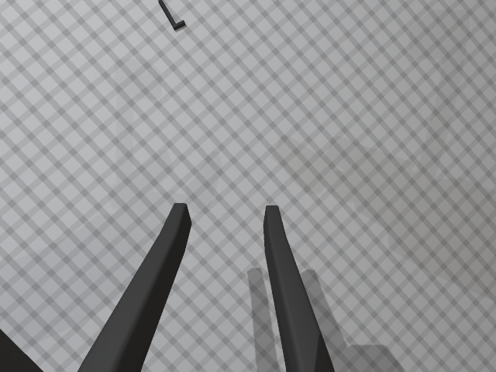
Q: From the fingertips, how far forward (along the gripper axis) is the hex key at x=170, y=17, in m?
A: Roughly 0.22 m ahead of the tips.
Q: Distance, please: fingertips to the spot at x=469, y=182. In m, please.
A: The gap is 0.32 m.
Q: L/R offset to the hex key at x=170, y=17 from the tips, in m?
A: About 0.08 m left.
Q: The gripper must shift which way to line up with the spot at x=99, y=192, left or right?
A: Left.
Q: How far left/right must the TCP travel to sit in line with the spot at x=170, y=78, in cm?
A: It's 8 cm left.
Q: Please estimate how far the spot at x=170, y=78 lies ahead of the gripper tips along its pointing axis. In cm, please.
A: 18 cm forward.
